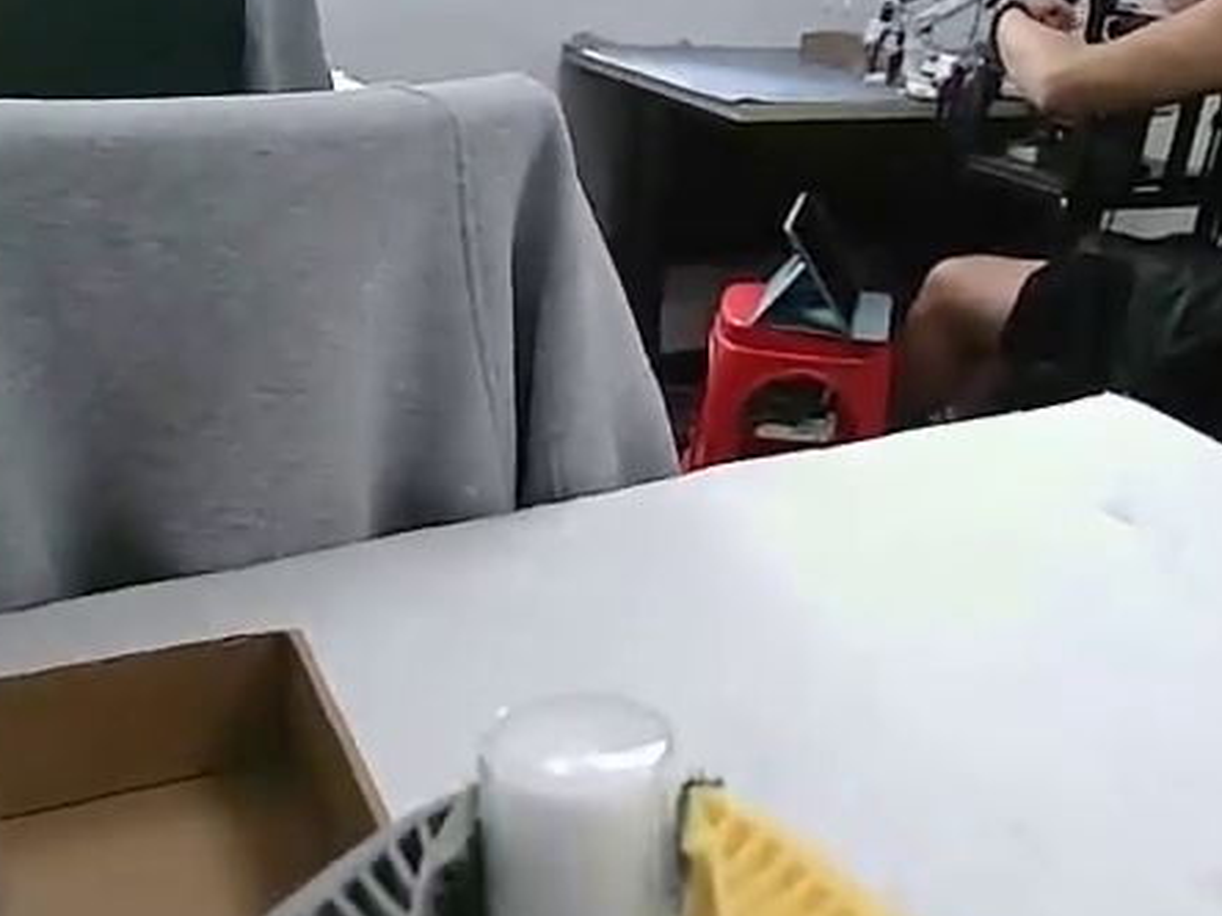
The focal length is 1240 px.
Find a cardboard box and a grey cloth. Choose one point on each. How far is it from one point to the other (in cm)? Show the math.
Cardboard box: pixel (144, 798), depth ≈ 45.0 cm
Grey cloth: pixel (169, 337), depth ≈ 51.3 cm
Gap across the image ≈ 17.8 cm
Depth gap = 51.3 − 45.0 = 6.3 cm
Total distance = √(gap across the image² + depth gap²) = √(17.8² + 6.3²) = 18.9 cm
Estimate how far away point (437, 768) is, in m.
0.476
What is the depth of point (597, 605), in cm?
58.5
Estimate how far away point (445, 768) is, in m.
0.476
